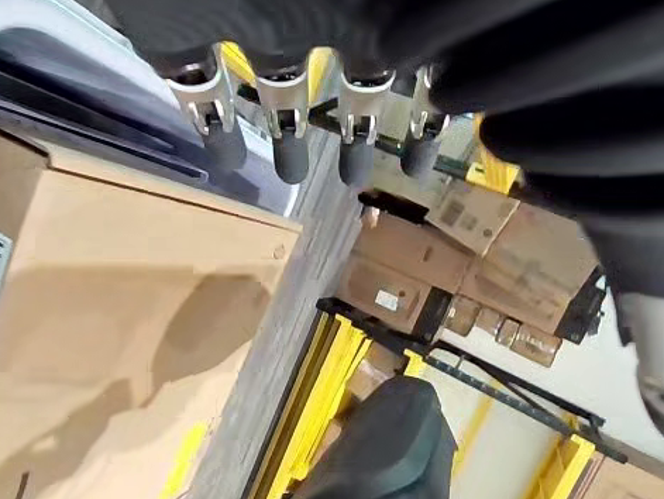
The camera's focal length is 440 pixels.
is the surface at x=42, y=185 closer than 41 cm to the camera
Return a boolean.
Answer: true
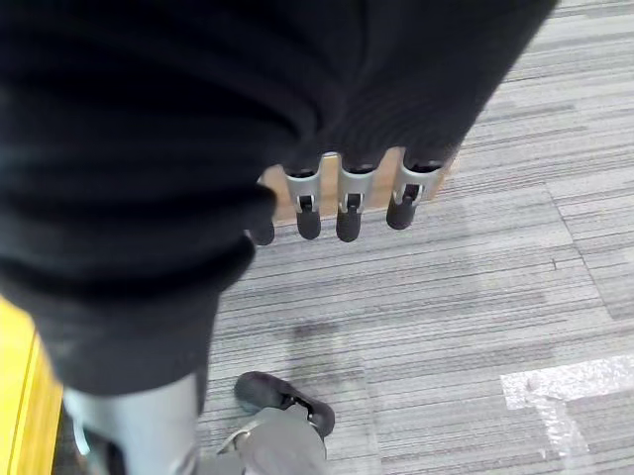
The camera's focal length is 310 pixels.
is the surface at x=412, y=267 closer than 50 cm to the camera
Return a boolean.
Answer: false
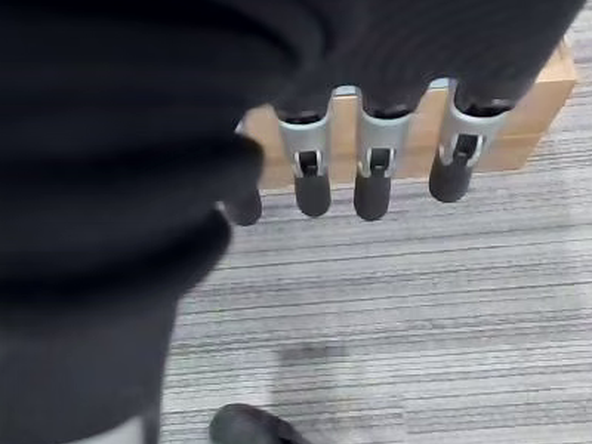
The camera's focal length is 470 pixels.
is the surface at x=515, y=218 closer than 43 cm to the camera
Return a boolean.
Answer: false
